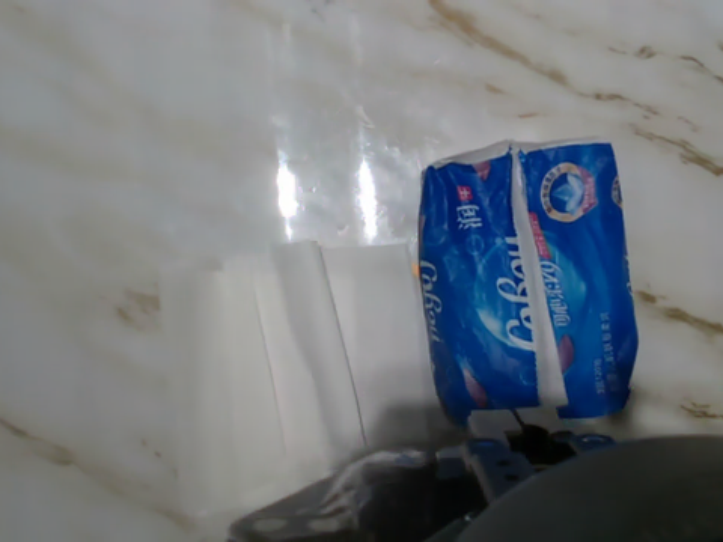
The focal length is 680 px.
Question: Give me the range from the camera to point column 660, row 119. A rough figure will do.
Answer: 385 millimetres.

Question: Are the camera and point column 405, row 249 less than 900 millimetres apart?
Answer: Yep.

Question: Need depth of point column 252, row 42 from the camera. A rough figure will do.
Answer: 392 millimetres.

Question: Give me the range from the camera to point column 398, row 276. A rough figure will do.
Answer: 387 millimetres.

